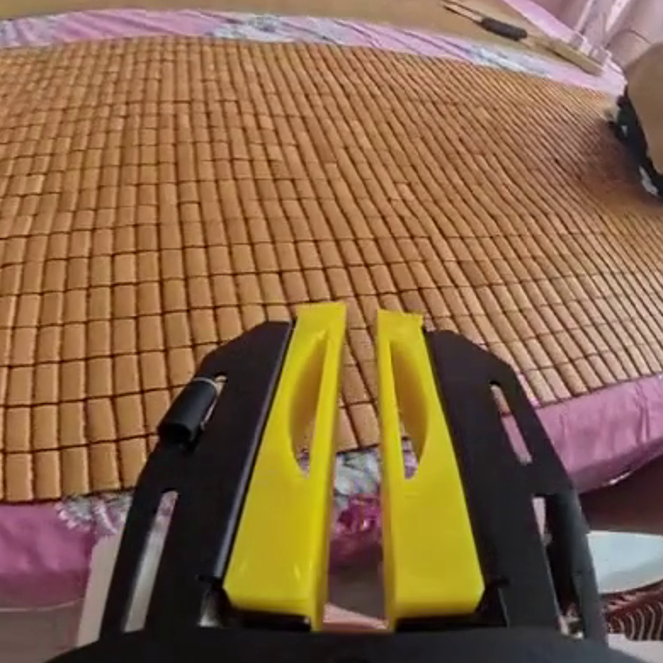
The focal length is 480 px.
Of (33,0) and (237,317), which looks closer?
(237,317)

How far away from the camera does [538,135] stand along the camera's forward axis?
0.926 m

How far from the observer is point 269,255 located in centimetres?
55.6

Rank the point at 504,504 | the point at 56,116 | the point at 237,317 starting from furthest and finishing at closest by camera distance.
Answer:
the point at 56,116 > the point at 237,317 > the point at 504,504

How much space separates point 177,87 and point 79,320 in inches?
20.09

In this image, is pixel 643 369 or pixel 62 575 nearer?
pixel 62 575

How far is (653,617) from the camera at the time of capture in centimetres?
38.4

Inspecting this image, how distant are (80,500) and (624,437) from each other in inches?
24.20

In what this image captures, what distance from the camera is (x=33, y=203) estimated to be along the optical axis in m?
0.533

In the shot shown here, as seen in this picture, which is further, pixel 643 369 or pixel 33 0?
pixel 33 0

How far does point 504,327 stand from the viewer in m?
0.568

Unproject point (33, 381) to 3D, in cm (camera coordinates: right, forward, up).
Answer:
(-28.3, 40.6, -5.0)

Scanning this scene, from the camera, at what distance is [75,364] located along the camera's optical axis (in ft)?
1.401

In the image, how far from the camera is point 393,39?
3.593 ft

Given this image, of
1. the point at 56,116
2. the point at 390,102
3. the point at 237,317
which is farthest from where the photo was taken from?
the point at 390,102

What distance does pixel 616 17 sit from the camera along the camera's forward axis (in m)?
1.867

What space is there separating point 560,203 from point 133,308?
0.716 m

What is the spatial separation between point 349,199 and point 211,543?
2.048ft

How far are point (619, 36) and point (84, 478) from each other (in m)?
2.819

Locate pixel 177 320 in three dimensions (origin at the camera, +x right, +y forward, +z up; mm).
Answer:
(-158, 480, 10)

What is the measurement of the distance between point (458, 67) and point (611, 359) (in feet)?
2.833

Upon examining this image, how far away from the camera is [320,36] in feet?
3.341

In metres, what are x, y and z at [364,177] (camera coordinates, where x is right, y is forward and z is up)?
(0.049, 0.696, 0.231)
